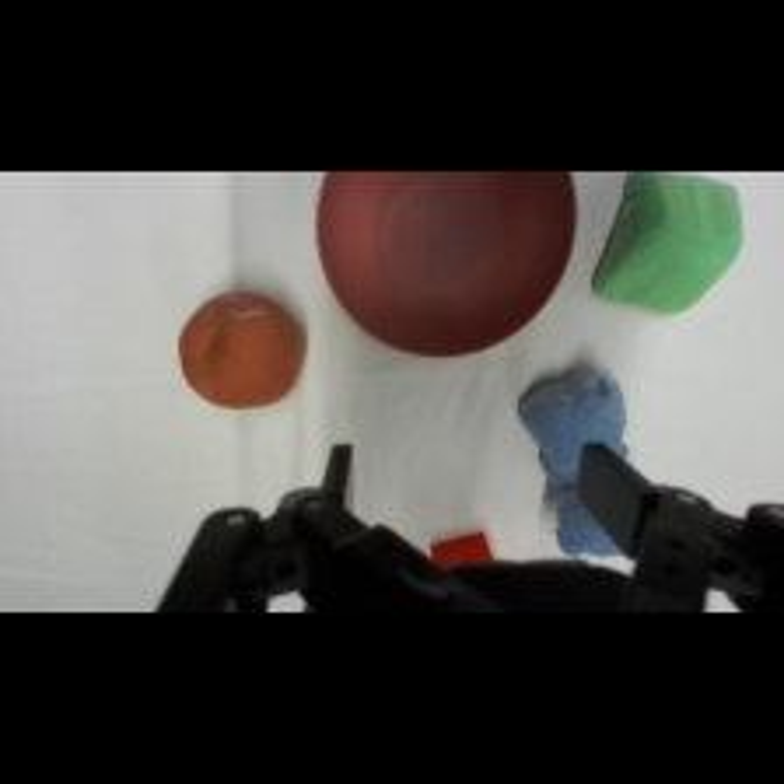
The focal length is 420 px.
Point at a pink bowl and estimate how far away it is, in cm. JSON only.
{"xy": [446, 257], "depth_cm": 34.5}
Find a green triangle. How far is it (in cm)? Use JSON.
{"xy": [666, 239], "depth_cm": 29.3}
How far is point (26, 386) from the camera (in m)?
0.385
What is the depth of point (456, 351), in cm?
31.1
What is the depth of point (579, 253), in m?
0.344
